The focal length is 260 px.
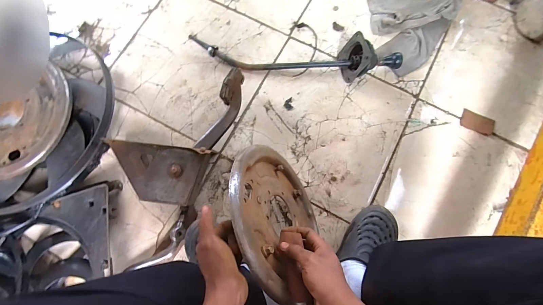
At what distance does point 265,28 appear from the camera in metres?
0.74

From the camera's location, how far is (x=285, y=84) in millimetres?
711

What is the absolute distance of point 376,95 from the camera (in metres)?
0.71

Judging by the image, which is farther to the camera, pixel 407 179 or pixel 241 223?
pixel 407 179

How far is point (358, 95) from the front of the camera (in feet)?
2.33

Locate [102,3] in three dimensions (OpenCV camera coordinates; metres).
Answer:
(-0.476, -0.421, 0.730)

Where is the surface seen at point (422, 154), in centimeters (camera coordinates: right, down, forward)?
(39.3, 0.6, 67.7)

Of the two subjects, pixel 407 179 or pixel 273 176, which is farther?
pixel 407 179

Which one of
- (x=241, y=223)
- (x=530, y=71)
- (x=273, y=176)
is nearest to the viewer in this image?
(x=241, y=223)

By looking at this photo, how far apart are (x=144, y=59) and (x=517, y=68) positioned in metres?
1.03

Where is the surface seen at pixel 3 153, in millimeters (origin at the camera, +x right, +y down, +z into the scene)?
(-568, 1, 548)

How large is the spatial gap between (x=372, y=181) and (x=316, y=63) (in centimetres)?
35.3

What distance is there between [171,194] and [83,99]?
29.4 centimetres

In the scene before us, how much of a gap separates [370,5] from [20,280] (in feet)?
3.46

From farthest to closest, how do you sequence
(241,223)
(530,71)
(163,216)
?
1. (530,71)
2. (163,216)
3. (241,223)

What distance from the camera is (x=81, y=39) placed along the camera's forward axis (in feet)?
2.34

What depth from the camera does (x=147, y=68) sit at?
0.71 metres

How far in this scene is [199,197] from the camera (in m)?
0.65

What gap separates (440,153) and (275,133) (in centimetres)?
43.6

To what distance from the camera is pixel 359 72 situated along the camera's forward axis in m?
0.66

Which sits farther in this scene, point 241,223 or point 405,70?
point 405,70

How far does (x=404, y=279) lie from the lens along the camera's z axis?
0.44 meters

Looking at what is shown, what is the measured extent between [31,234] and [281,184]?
1.976 feet
